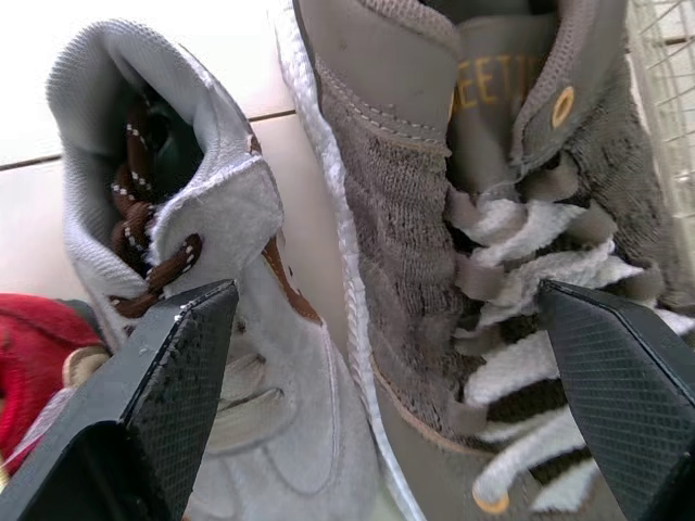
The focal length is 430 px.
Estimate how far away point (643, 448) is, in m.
0.064
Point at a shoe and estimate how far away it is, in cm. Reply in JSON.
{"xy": [476, 135], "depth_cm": 9.2}
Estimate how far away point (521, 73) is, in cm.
9.0
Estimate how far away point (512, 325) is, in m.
0.103
